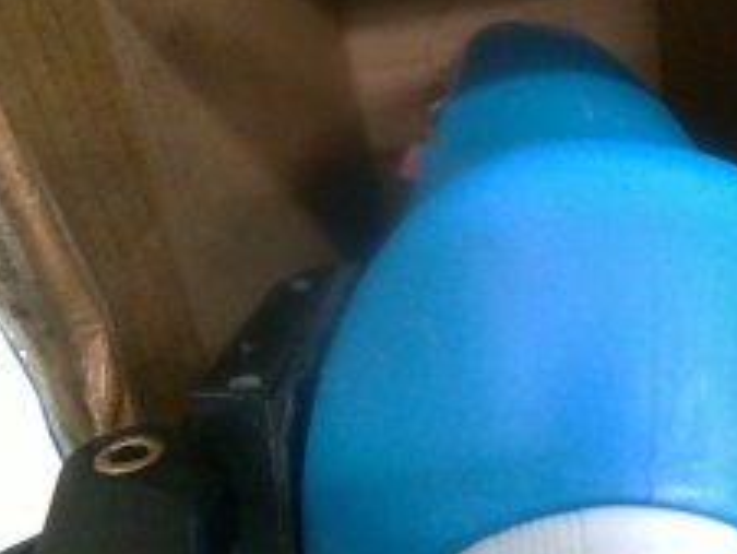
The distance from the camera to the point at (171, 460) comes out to 3 inches.
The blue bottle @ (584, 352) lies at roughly 2 inches from the camera.
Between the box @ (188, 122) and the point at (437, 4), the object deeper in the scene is the point at (437, 4).
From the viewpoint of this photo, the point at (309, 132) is 6 inches away.
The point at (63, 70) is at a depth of 3 inches.
